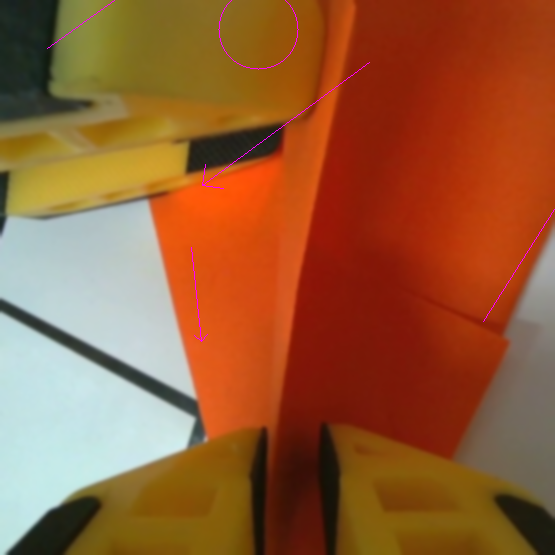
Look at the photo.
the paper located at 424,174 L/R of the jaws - right
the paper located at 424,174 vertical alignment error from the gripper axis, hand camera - up 0.050 m
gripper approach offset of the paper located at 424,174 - 0.026 m
